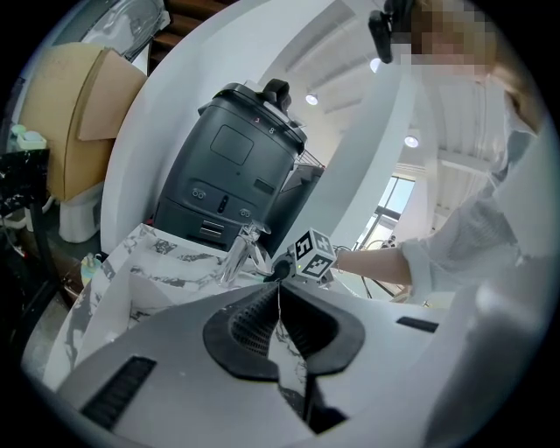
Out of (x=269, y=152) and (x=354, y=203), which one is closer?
(x=354, y=203)

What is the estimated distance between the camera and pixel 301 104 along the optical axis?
4.279 m

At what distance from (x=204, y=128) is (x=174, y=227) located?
0.454 metres

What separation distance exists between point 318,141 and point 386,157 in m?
5.979

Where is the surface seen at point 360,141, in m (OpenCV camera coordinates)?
(0.372, -0.358, 0.490)

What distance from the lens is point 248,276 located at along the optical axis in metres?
0.344

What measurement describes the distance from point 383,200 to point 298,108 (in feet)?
17.408

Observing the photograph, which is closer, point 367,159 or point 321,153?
point 367,159

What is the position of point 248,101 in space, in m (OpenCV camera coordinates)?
(-0.118, -0.481, 0.424)

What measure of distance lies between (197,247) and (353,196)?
0.523 m

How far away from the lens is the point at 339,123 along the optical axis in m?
4.635

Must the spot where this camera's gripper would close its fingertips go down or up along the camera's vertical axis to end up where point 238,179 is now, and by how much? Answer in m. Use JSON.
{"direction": "up", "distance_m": 0.233}

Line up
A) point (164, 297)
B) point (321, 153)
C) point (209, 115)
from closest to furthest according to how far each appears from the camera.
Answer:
point (164, 297), point (209, 115), point (321, 153)

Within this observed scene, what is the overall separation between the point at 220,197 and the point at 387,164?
0.763 m

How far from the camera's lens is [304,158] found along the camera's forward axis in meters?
5.986

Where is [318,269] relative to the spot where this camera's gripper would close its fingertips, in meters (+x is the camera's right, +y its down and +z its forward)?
(0.077, 0.051, 0.149)

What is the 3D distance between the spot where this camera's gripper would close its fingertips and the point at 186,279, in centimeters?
23.7

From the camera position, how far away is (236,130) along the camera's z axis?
1.574ft

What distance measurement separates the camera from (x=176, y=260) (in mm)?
247

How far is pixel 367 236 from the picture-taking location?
5068 millimetres

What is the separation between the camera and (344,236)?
50.8 centimetres

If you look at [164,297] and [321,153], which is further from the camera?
[321,153]

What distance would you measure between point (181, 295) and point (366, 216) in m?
0.683

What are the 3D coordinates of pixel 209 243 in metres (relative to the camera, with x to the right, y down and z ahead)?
(-0.341, 0.118, 0.611)

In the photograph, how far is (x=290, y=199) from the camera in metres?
0.981

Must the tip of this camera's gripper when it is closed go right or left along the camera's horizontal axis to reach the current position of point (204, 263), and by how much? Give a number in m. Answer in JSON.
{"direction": "left", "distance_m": 0.182}

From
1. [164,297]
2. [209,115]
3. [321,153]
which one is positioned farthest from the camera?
[321,153]
